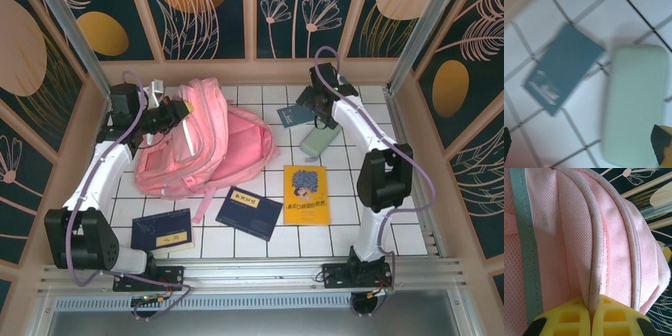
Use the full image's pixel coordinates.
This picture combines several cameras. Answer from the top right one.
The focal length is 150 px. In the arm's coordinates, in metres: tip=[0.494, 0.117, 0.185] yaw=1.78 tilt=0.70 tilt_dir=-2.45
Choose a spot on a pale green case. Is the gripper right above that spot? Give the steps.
Pale green case: pixel (636, 101)
Going straight down, the gripper lands at: (611, 116)
Error right in the picture ≈ 0.035 m
Error up in the picture ≈ 0.019 m
Picture right, in the arm's axes = (cos(yaw), sin(yaw)) = (cos(1.78), sin(1.78)) = (-0.208, 0.978)
Picture up, in the arm's axes = (-sin(yaw), cos(yaw)) = (-0.978, -0.208)
Move = error right · picture right + error up · picture up = 0.035 · (-0.208, 0.978) + 0.019 · (-0.978, -0.208) = (-0.026, 0.030) m
New position = tip + move = (0.494, 0.117) + (-0.026, 0.030) = (0.468, 0.147) m
Length of the move = √((-0.026)² + 0.030²) = 0.040 m
Lined up (within 0.02 m)? 0.040 ≥ 0.02, so no
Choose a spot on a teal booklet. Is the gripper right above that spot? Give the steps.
Teal booklet: pixel (562, 79)
Going straight down, the gripper lands at: (611, 116)
Error right in the picture ≈ -0.084 m
Error up in the picture ≈ 0.060 m
Picture right, in the arm's axes = (cos(yaw), sin(yaw)) = (cos(1.78), sin(1.78)) = (-0.208, 0.978)
Picture up, in the arm's axes = (-sin(yaw), cos(yaw)) = (-0.978, -0.208)
Move = error right · picture right + error up · picture up = -0.084 · (-0.208, 0.978) + 0.060 · (-0.978, -0.208) = (-0.041, -0.095) m
New position = tip + move = (0.494, 0.117) + (-0.041, -0.095) = (0.453, 0.022) m
Length of the move = √((-0.041)² + (-0.095)²) = 0.103 m
Lined up (within 0.02 m)? 0.103 ≥ 0.02, so no
